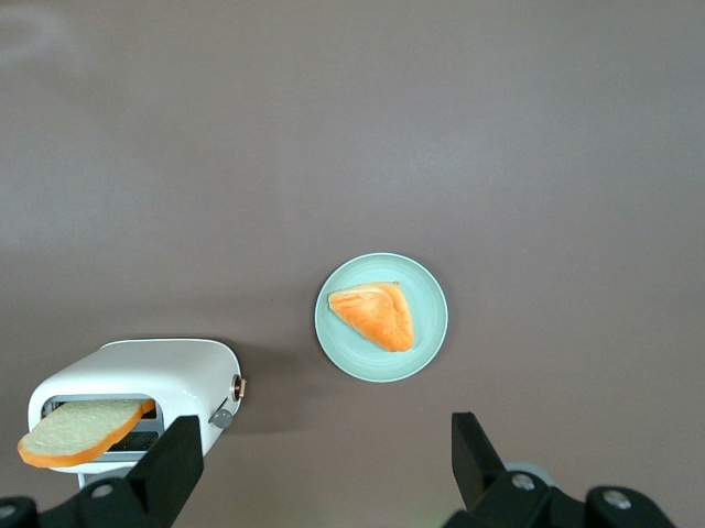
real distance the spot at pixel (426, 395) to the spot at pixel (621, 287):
347 mm
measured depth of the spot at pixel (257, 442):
690 mm
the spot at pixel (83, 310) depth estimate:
665 mm
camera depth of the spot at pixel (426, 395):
677 mm
